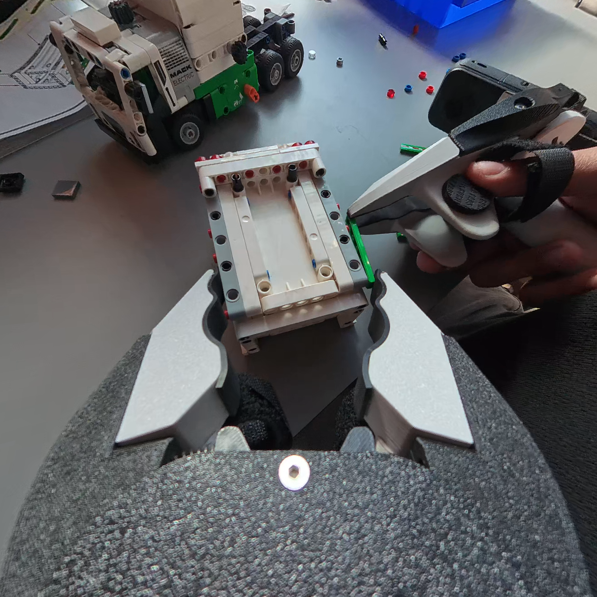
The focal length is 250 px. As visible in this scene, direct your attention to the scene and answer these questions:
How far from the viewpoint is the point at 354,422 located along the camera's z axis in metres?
0.154

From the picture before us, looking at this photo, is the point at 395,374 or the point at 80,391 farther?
the point at 80,391

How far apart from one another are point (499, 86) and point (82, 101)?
0.354 m

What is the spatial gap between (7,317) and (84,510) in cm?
19.7

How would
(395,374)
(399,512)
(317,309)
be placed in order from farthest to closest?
(317,309) > (395,374) > (399,512)

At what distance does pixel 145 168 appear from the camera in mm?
220

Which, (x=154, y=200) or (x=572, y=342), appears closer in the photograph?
(x=572, y=342)

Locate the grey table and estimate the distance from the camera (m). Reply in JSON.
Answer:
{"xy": [97, 258], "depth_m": 0.187}

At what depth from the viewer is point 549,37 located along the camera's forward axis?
0.333m

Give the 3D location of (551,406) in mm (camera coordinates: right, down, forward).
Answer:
(137, 58, 135)

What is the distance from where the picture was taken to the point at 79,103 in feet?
0.774

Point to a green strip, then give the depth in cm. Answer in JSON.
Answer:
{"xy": [362, 252], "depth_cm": 13.7}

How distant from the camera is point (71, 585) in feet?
0.122

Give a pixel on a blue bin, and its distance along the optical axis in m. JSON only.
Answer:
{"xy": [452, 13], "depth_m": 0.317}

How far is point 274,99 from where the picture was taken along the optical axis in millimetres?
262

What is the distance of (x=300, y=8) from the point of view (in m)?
0.332

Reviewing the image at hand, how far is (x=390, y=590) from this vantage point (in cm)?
3.7

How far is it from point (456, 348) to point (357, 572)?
6.8 centimetres

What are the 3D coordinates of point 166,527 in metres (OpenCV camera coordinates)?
(-0.023, 0.039, 0.043)

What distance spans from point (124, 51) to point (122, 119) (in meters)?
0.040
